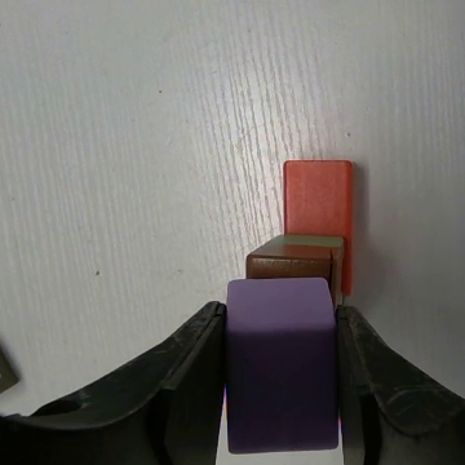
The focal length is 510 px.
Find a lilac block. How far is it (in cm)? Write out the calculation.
Location: (280, 330)
Edges: (280, 279), (283, 450)
Apparent span = √((283 − 280)² + (450 − 279)²) = 171 px
Physical span ≈ 4.8 cm
Depth = focal length × physical span ÷ apparent span = 510 × 4.8 ÷ 171 = 14.3 cm
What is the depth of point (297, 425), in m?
0.136
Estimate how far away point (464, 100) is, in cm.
23.1
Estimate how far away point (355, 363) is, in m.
0.100
